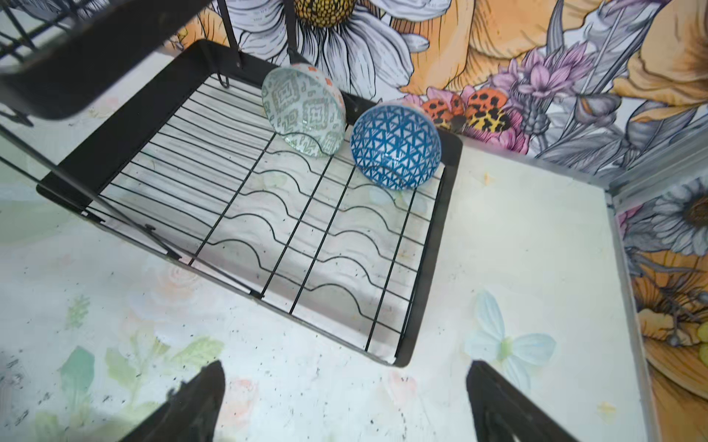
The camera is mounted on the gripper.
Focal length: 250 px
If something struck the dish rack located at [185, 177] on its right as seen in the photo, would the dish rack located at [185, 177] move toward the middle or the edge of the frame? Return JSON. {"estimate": "the edge"}
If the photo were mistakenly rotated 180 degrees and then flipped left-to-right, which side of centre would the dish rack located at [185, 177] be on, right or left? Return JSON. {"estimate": "left"}
